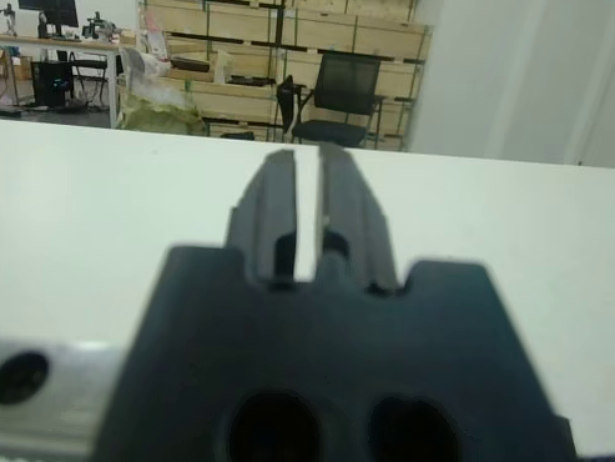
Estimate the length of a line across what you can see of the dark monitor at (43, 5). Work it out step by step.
Physical size ≈ 45.9 cm
Edge pixels: (19, 3), (75, 9)
Size in pixels = sqrt((75 - 19)^2 + (9 - 3)^2) = 56 px
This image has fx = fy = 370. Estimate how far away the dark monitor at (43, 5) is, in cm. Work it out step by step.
Distance = focal length * physical size / size in pixels = 370 * 45.9 / 56 = 303.3 cm
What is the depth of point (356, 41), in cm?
263.0
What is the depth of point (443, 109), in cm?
259.0
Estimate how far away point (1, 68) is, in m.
3.452
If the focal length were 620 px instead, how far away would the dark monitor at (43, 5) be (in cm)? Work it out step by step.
Distance = focal length * physical size / size in pixels = 620 * 45.9 / 56 = 508.2 cm
